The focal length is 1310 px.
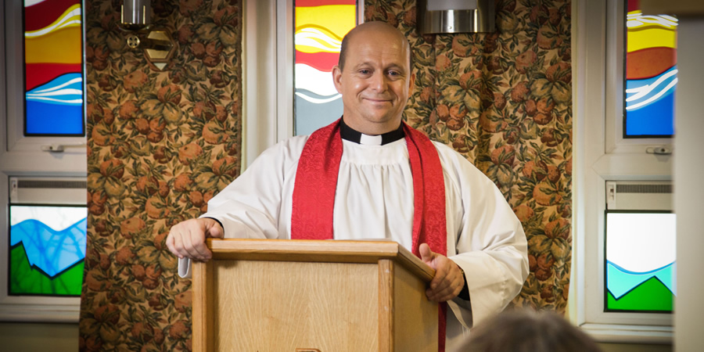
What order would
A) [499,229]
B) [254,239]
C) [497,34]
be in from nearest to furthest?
[254,239]
[499,229]
[497,34]

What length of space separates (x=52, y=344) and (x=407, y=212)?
10.5 feet

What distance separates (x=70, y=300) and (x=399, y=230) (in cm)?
314

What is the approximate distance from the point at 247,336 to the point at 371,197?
4.64 feet

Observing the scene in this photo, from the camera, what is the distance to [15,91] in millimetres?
7051

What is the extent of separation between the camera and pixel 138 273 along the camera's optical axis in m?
6.61

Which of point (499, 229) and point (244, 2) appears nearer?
point (499, 229)

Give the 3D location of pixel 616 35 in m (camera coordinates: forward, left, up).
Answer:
(6.41, -1.30, 0.69)

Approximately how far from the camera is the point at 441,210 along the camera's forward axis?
14.2ft

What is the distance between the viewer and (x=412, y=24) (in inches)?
247

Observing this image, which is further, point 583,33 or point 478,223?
point 583,33

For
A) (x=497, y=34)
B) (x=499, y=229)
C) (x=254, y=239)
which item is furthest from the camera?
(x=497, y=34)

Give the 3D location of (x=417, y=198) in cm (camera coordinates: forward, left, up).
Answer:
(435, -22, -7)

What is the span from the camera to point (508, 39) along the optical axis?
20.4ft

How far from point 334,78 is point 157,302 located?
221 cm

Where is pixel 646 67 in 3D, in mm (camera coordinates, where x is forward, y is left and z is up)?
(6445, -1451, 534)

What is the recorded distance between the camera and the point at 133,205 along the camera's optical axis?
661cm

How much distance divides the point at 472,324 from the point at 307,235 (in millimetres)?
670

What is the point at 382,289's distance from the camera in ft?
9.06

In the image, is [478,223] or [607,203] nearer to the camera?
[478,223]

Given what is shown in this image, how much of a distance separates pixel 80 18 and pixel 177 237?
3.95 m

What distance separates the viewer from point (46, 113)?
7.04 m

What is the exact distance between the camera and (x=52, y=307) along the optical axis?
691cm
